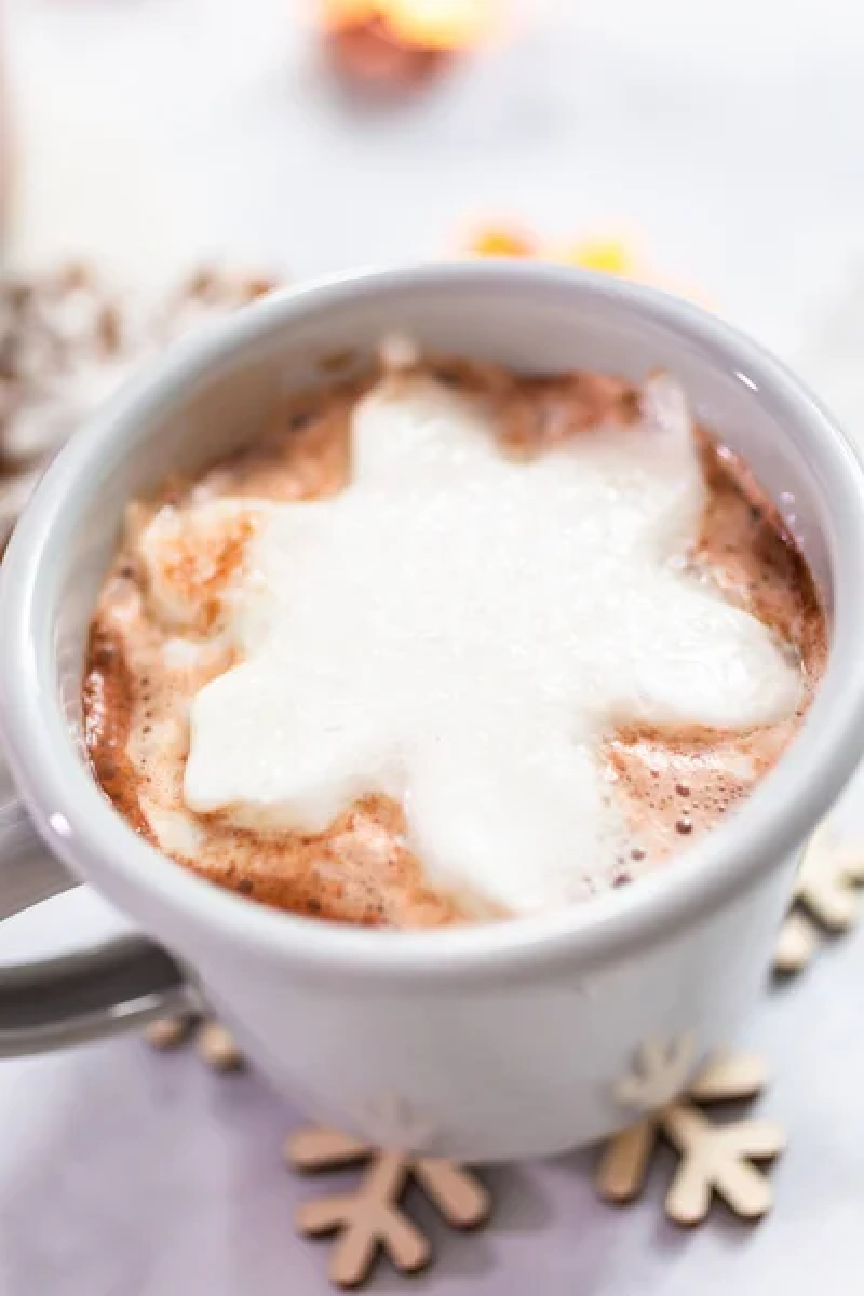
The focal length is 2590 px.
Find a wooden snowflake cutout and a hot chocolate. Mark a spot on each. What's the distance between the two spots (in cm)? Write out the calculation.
Wooden snowflake cutout: pixel (379, 1202), depth: about 30.6 cm
Hot chocolate: pixel (448, 644), depth: about 28.1 cm
Gap across the image: about 6.6 cm
Depth gap = 30.6 - 28.1 = 2.5 cm
Total distance = sqrt(gap across the image^2 + depth gap^2) = sqrt(6.6^2 + 2.5^2) = 7.1 cm
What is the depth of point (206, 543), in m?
0.301
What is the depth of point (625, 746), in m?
0.279
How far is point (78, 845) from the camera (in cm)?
26.2
